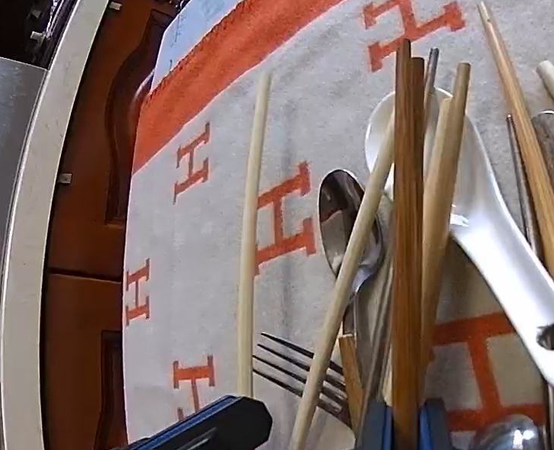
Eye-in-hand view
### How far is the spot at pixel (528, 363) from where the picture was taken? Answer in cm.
Roughly 11.4 centimeters.

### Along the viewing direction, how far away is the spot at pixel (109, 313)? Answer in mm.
That's 448 millimeters.

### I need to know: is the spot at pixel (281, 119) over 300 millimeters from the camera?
No

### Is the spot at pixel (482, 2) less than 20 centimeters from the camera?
Yes

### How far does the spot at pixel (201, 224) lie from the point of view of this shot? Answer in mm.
Looks like 280 millimeters.

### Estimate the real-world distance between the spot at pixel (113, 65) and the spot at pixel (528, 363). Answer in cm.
Estimated: 53.5 centimeters.

